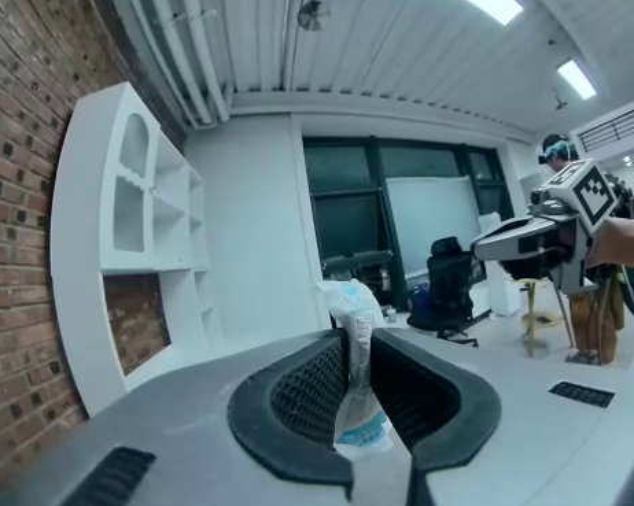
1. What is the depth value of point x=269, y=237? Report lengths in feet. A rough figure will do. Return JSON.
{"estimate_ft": 6}
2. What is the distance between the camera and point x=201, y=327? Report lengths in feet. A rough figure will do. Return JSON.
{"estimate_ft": 4}
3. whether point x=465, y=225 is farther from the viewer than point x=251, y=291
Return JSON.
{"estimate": true}
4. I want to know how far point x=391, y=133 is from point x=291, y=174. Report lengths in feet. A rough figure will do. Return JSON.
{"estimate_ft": 5}
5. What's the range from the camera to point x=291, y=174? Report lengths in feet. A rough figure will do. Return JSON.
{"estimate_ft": 6}
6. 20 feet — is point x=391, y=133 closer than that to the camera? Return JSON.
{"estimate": true}
